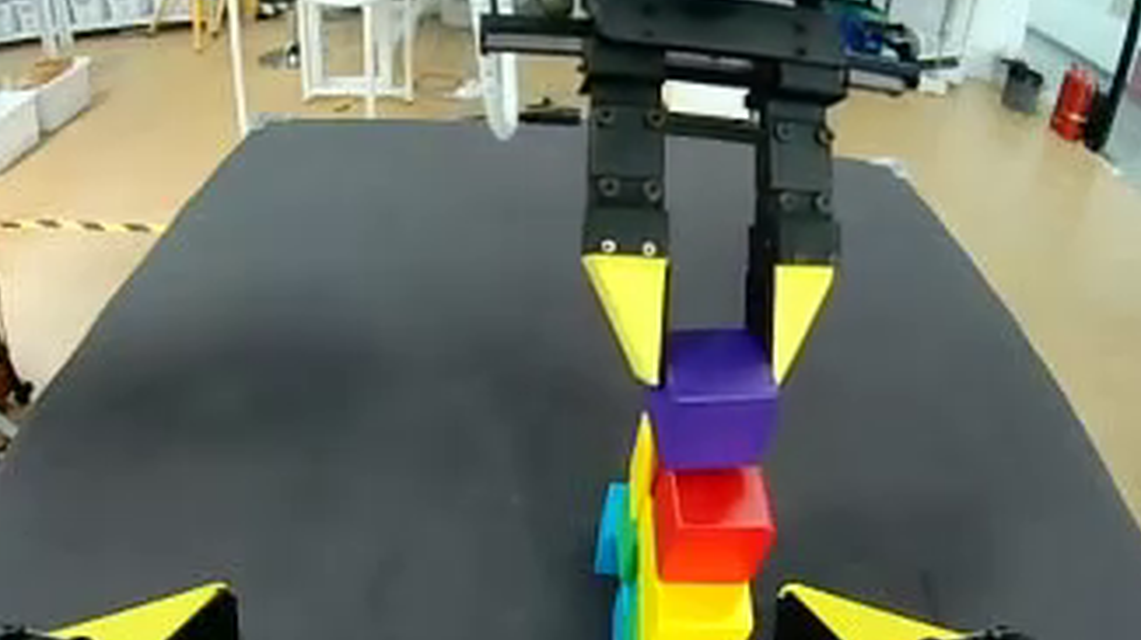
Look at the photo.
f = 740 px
How wide is the purple cube at pixel column 715, row 382, for grasping purposes? approximately 1.3 inches
What is the depth value of the purple cube at pixel column 715, row 382? approximately 7.8 inches
In three-dimensional space, how far apart are the red cube at pixel column 708, row 512 and the purple cube at pixel column 715, row 382? approximately 1.5 inches
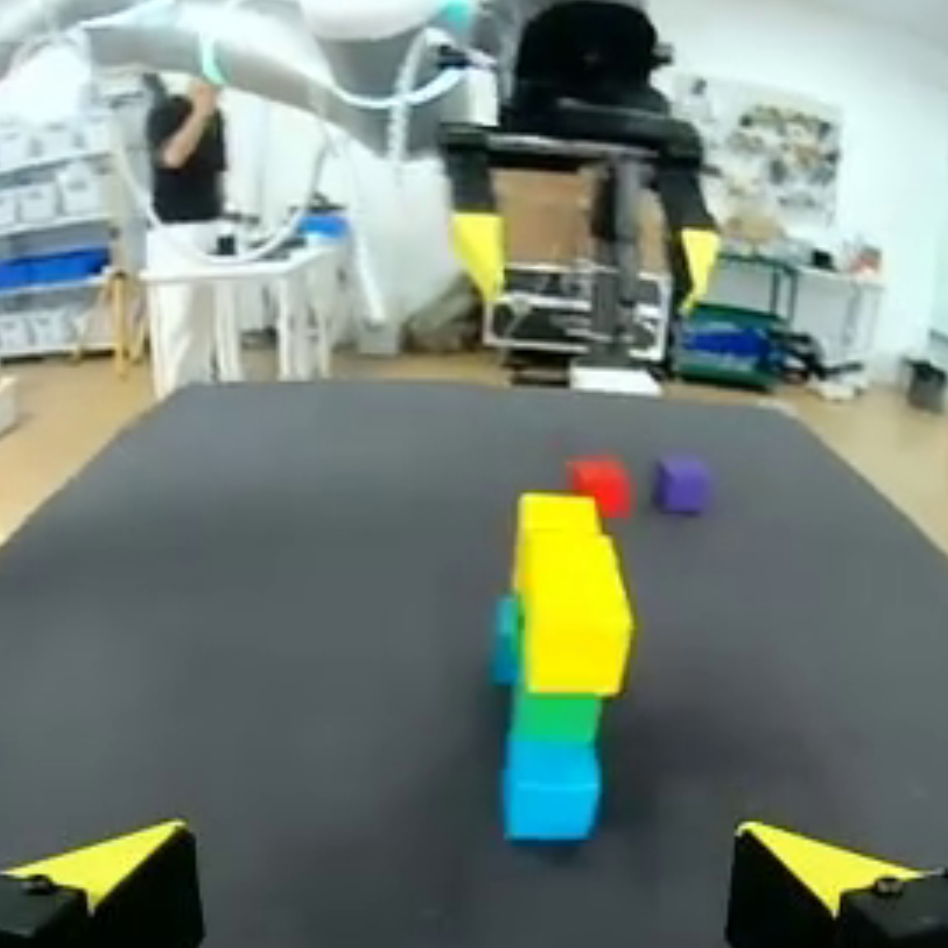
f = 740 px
What is the depth value of the yellow cube at pixel column 575, row 585? approximately 9.6 inches
In three-dimensional space, how far apart are the blue cube at pixel column 550, row 785 and the red cube at pixel column 596, row 477? approximately 11.3 inches
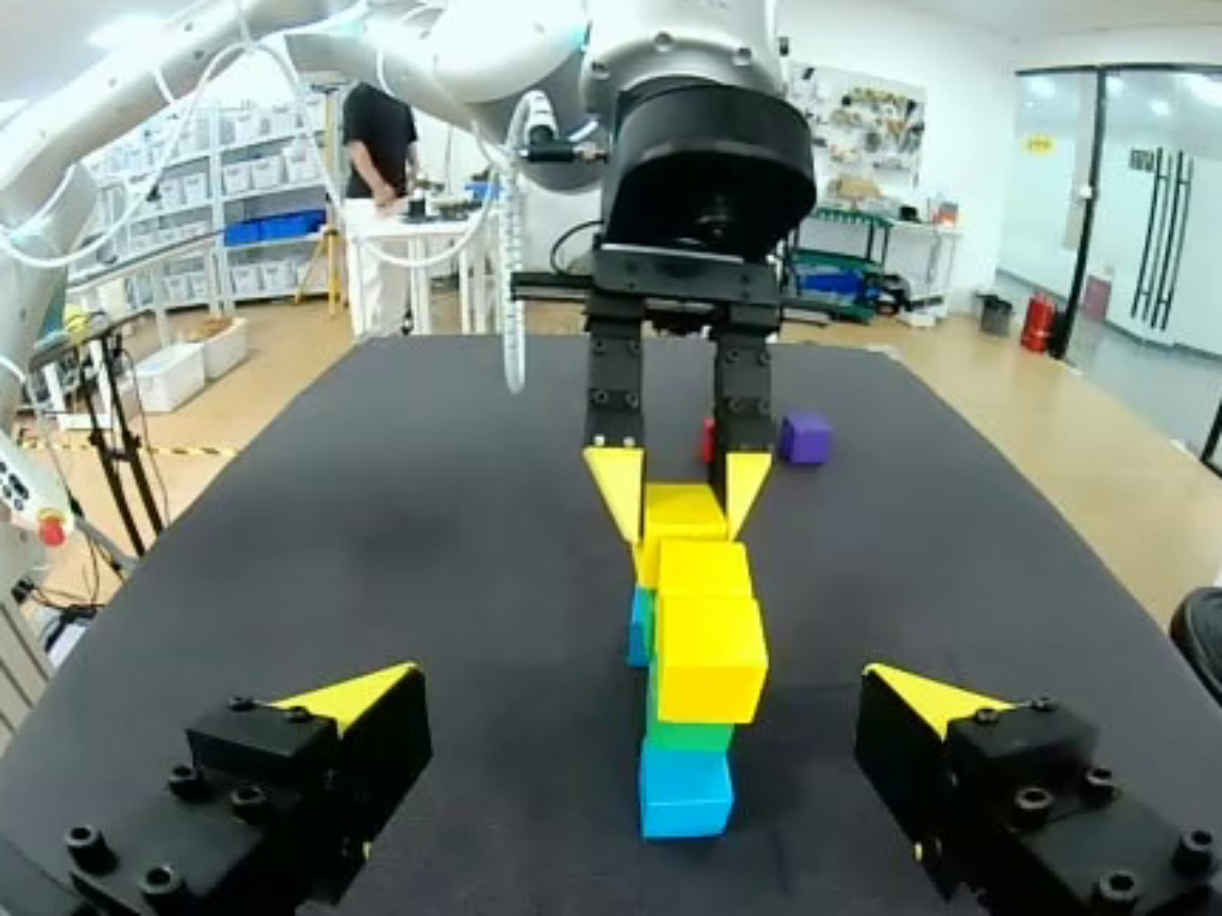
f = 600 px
What is the depth value of the purple cube at pixel column 806, row 429? approximately 17.8 inches
In three-dimensional space, how far apart are the yellow cube at pixel column 707, row 633 and the purple cube at pixel column 806, row 429? approximately 11.9 inches
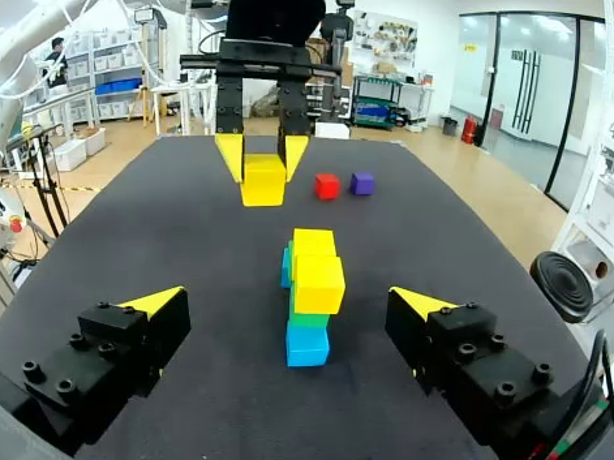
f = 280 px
What is the depth value of the blue cube at pixel column 308, row 344? approximately 7.2 inches
In three-dimensional space, how far apart are the red cube at pixel column 329, row 185 and the blue cube at pixel column 308, row 344? approximately 11.2 inches
